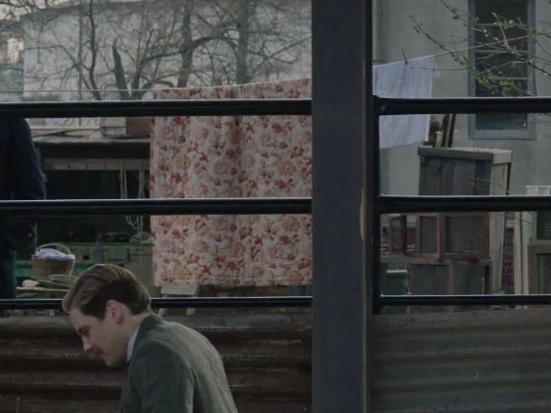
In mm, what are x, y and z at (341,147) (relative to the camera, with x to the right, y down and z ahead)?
(136, -122, 3506)

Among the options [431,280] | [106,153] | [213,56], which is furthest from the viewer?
[213,56]

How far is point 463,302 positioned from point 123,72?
1258 inches

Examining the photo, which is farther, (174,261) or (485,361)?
(174,261)

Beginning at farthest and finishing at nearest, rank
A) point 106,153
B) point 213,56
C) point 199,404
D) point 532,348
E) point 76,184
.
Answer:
point 213,56, point 76,184, point 106,153, point 532,348, point 199,404

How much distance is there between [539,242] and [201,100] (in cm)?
826

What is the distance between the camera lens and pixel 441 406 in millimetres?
6171

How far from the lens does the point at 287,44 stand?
37.5m

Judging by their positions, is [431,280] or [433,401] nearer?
[433,401]

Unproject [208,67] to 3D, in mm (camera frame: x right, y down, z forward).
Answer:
(-1505, -3133, 37736)

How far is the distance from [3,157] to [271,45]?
30.9 meters

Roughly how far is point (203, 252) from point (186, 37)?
2618cm

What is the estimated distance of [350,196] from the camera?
3506 millimetres

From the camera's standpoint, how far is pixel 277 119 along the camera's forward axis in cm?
1132

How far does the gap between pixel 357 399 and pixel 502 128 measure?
60.9ft

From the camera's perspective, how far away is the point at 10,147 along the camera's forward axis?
684 centimetres

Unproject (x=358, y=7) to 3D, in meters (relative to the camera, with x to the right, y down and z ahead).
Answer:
(0.17, -0.41, 3.49)

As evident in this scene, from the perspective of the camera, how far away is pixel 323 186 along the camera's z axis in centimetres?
350

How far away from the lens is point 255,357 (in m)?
6.28

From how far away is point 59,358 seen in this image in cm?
630

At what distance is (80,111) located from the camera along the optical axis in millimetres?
6309

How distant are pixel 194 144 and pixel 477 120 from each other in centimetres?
1097

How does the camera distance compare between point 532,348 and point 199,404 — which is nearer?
point 199,404
